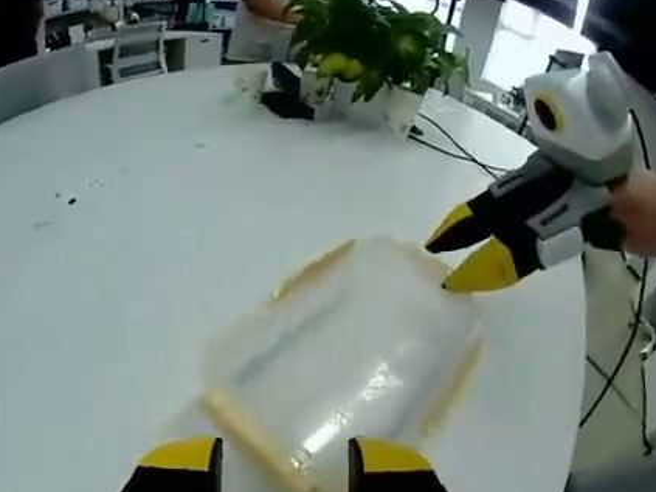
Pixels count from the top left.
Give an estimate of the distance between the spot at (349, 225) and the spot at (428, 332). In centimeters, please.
15.0
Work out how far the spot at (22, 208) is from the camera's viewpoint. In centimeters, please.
26.9
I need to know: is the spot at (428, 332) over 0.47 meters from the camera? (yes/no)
No.
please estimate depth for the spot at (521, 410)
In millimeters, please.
234
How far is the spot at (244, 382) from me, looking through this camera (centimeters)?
20.1
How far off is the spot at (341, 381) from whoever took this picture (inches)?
8.7
